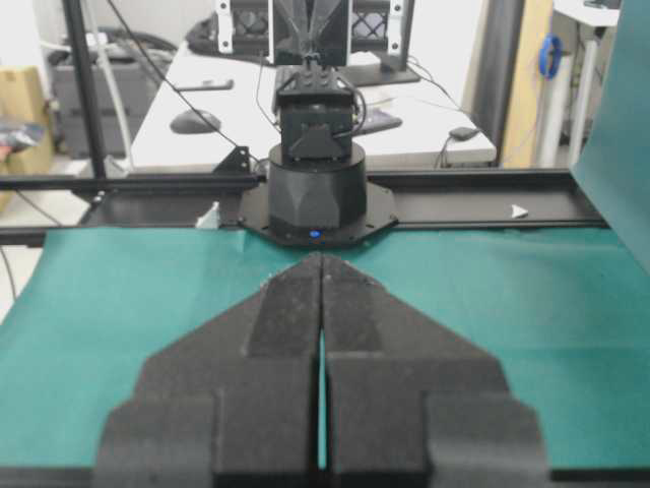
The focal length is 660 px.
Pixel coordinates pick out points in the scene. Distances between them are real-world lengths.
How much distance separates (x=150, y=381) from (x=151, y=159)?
3.480 ft

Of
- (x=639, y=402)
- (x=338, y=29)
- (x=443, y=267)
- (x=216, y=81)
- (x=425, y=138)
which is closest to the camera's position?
(x=639, y=402)

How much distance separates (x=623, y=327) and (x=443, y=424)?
638 millimetres

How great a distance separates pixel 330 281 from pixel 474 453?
0.193 ft

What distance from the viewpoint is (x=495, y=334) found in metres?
0.640

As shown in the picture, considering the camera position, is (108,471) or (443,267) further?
(443,267)

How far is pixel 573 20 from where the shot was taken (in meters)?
2.468

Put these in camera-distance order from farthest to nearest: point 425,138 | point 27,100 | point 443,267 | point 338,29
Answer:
point 27,100
point 425,138
point 443,267
point 338,29

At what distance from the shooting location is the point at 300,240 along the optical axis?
30.61 inches

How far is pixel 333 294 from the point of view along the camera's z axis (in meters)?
0.125

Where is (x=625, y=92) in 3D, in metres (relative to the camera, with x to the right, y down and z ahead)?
(0.337, -0.179, 0.731)

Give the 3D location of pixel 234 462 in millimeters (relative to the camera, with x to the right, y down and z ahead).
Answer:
(-10, 24, 77)

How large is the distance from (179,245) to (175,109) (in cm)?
62.5

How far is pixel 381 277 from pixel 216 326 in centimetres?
63.6

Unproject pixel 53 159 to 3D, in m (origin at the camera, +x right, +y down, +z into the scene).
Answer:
(-1.103, -0.390, 2.721)

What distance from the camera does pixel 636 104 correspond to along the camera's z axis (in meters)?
0.710

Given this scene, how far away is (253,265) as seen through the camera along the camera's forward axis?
0.754 meters

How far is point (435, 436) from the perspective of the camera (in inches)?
3.08

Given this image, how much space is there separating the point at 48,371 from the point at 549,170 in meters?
0.735

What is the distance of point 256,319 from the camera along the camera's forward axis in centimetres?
11.0

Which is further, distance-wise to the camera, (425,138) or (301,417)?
(425,138)

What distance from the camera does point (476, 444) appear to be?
7.8cm
